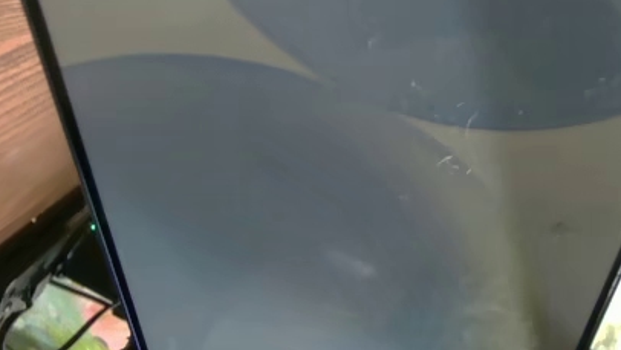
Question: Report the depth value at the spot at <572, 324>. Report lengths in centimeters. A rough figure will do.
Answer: 7 cm

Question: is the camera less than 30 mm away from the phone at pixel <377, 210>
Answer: no

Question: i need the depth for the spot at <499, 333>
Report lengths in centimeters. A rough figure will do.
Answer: 8 cm

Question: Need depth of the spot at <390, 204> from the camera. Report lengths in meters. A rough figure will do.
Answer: 0.07 m

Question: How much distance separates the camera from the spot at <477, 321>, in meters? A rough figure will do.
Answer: 0.08 m

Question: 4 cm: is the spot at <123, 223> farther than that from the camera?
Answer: yes

